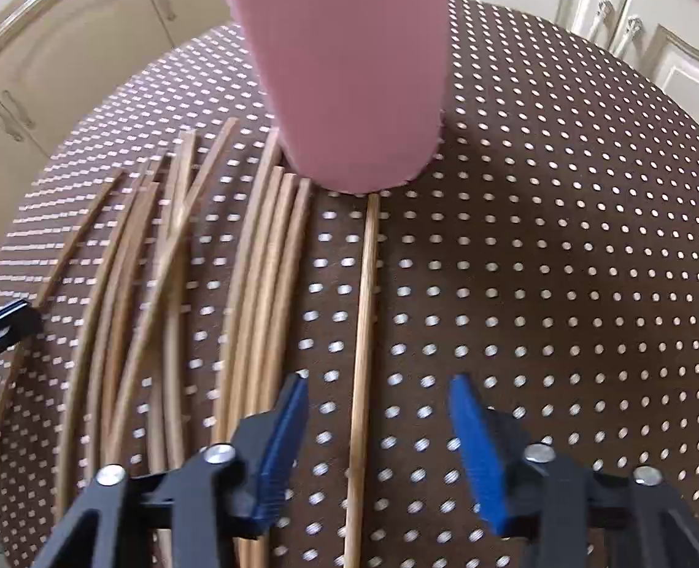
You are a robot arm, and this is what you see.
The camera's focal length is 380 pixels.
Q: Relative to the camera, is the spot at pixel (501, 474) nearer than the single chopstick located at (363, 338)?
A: Yep
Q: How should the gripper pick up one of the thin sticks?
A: Gently, around its middle
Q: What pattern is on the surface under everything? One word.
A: Dots
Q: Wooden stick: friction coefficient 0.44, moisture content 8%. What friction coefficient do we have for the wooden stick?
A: The wooden stick's friction coefficient is 0.44.
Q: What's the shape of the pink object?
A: Rounded, tapering toward the base
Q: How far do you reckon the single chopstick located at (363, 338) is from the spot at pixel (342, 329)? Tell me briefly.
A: ~0.8 centimeters
